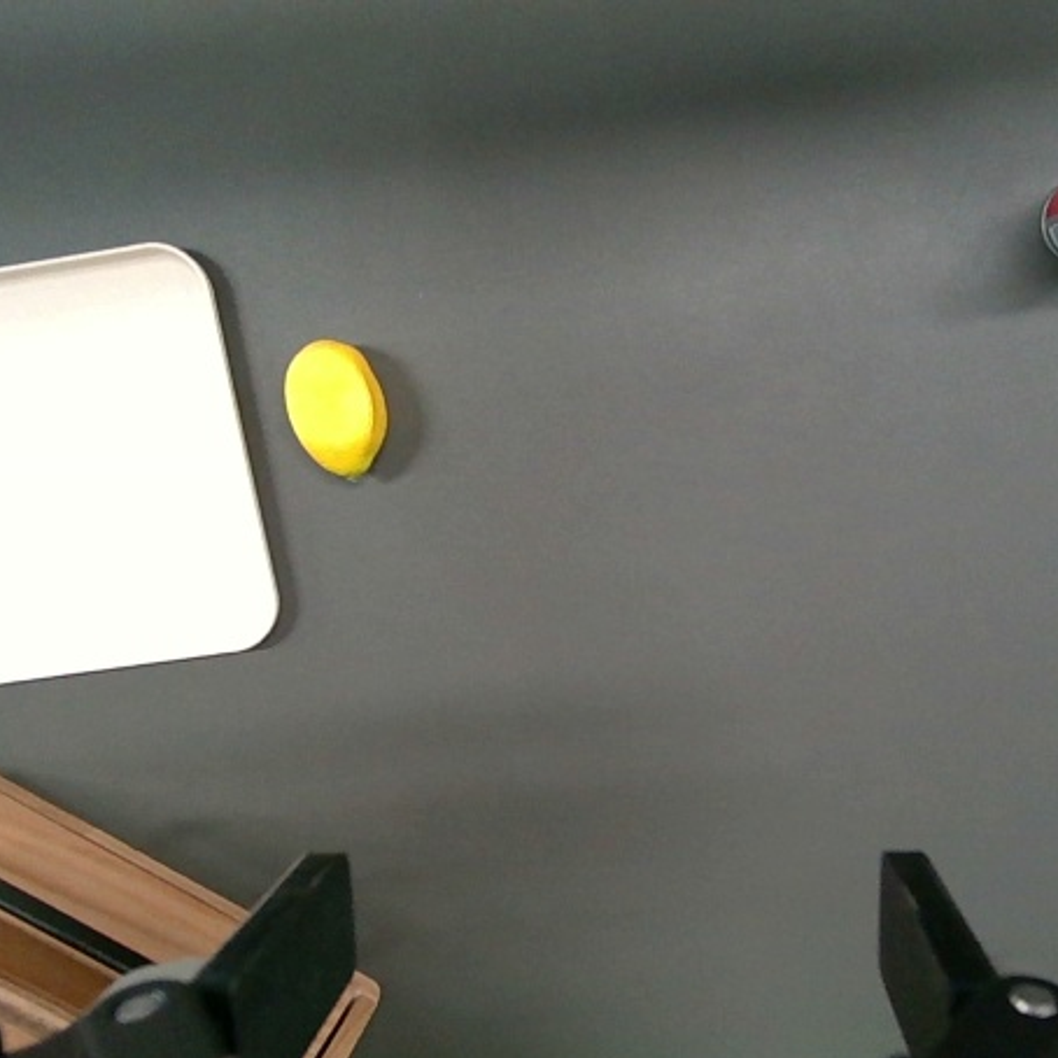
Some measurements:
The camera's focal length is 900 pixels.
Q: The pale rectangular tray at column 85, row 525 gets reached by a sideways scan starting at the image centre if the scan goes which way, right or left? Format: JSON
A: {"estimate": "left"}
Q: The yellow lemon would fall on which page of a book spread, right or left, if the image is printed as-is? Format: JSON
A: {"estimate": "left"}
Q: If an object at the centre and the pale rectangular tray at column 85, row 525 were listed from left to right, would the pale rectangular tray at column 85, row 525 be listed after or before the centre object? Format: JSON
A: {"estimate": "before"}
